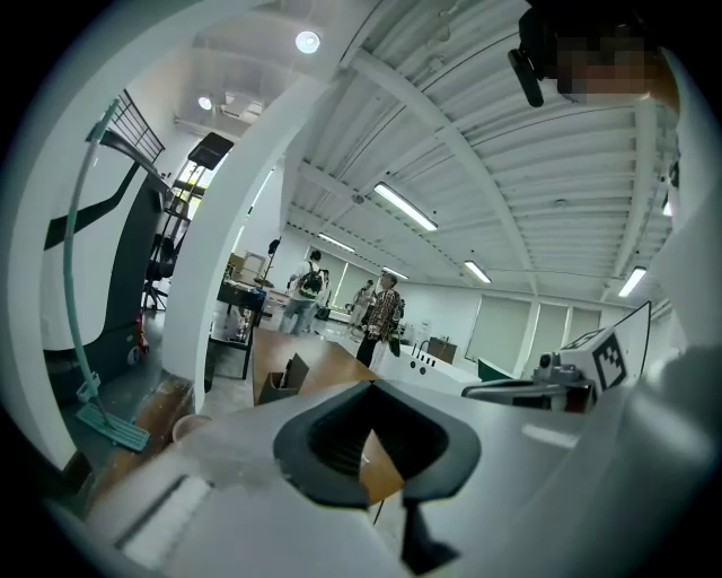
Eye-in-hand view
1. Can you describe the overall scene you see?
You are looking through a wide fisheye view at a bright indoor workspace with white walls and a white beamed ceiling. A few people stand in the background near tables and windows with blinds, while a dark gripper-like part fills the lower centre. Various equipment is spread around the room, including a white item with a black-and-white square marker on the right.
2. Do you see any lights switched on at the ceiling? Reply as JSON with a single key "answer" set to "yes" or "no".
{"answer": "yes"}
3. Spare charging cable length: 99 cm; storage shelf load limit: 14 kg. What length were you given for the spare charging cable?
The spare charging cable is listed as 99 cm long.
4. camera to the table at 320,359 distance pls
~0.83 m
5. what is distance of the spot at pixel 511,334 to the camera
~3.60 m
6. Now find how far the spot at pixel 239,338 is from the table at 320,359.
~1.15 m
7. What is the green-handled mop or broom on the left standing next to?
It is standing next to a large white and black object, in front of it on the left side.
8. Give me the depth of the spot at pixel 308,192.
~3.14 m
